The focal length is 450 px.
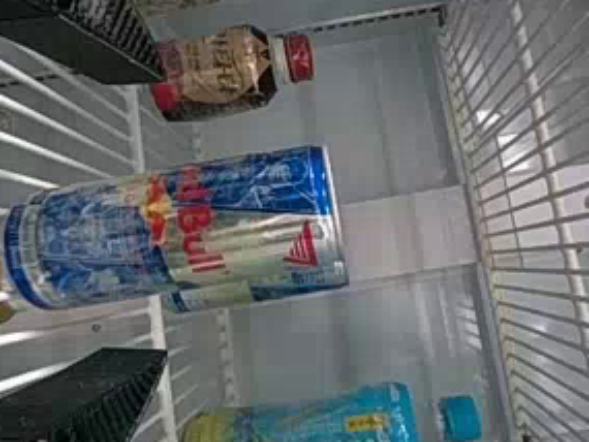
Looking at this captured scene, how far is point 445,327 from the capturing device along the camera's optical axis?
47.2cm

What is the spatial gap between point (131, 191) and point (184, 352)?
0.231 m

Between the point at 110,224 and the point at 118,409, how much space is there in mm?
71

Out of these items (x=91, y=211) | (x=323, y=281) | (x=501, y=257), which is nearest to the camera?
(x=91, y=211)

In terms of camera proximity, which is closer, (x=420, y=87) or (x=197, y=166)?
(x=197, y=166)

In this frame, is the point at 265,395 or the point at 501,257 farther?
the point at 265,395

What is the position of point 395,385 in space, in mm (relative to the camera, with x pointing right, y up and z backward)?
(73, -119, -320)

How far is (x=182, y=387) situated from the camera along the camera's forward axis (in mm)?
365

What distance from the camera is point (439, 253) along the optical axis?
459 mm

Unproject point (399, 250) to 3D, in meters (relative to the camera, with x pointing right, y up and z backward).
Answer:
(0.111, -0.032, -0.465)

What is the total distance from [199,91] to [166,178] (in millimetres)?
186

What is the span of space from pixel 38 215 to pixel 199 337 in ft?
0.867

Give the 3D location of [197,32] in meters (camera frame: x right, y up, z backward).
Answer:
(-0.096, 0.188, -0.451)

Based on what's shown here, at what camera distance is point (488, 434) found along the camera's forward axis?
45.2 centimetres

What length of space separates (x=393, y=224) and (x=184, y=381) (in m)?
0.250

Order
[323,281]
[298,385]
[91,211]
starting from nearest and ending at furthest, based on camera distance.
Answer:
1. [91,211]
2. [323,281]
3. [298,385]

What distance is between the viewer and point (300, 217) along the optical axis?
0.574 ft

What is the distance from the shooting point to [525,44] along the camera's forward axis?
289 mm

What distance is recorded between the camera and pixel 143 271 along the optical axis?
18.1 cm

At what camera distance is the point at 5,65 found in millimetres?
209

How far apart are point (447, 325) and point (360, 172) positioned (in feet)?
0.628

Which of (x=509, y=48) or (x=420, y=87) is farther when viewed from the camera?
(x=420, y=87)

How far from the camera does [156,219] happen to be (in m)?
0.177
